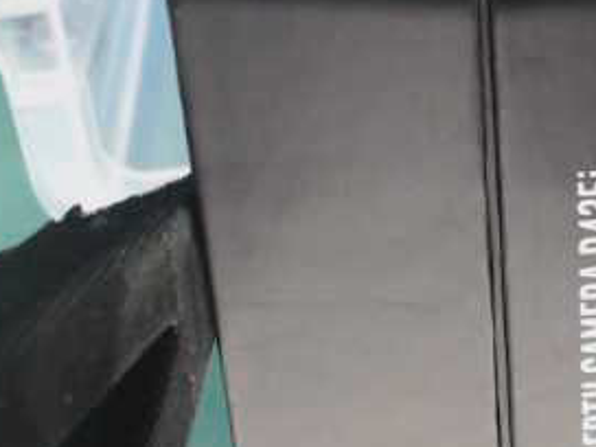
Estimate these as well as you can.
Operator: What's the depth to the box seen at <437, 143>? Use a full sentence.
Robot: Along the camera's viewing axis, the box seen at <437, 143> is 0.144 metres out.
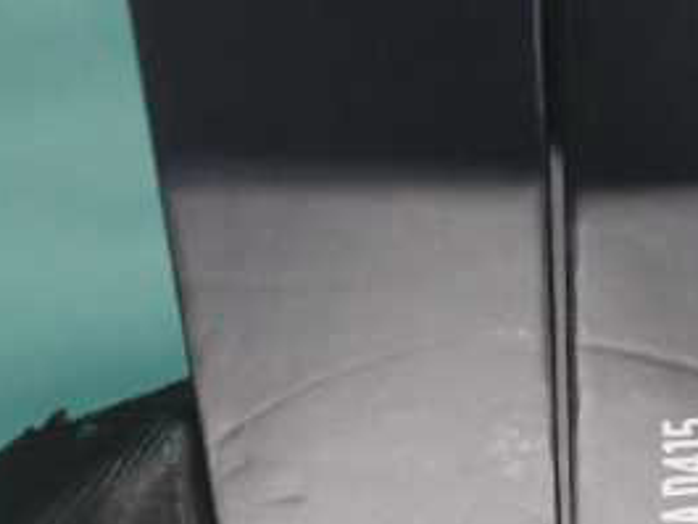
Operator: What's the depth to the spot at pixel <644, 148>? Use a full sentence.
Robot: Along the camera's viewing axis, the spot at pixel <644, 148> is 0.133 metres out.
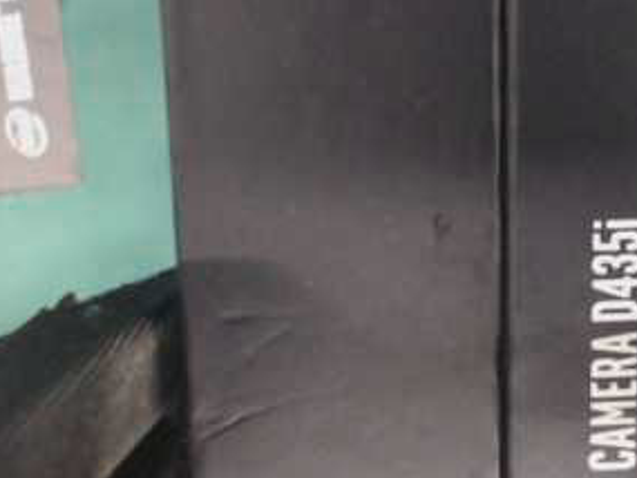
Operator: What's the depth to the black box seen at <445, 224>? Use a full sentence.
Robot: Along the camera's viewing axis, the black box seen at <445, 224> is 0.133 metres out.
